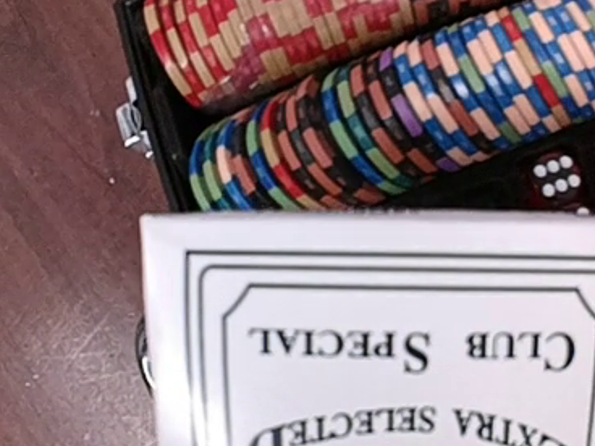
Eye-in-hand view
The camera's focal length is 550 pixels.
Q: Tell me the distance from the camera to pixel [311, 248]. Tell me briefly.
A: Looks like 5.9 centimeters.
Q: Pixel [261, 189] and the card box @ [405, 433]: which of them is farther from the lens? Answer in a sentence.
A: Pixel [261, 189] is farther.
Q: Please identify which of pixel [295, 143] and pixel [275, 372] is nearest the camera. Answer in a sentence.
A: Pixel [275, 372] is in front.
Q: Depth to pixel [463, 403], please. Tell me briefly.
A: Somewhere near 5.6 centimeters.
